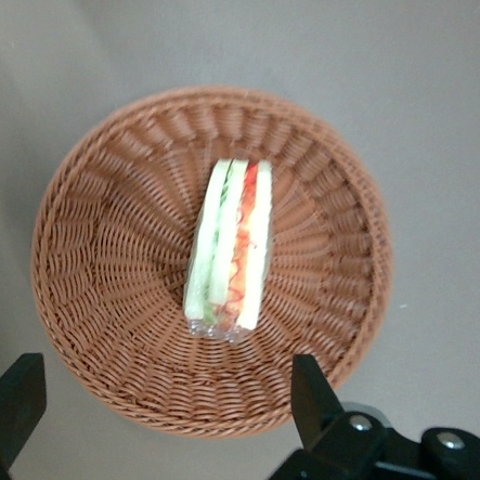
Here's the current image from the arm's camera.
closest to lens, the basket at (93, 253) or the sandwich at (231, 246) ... the sandwich
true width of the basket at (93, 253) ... 29.3 cm
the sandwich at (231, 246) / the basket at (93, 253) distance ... 14.7 cm
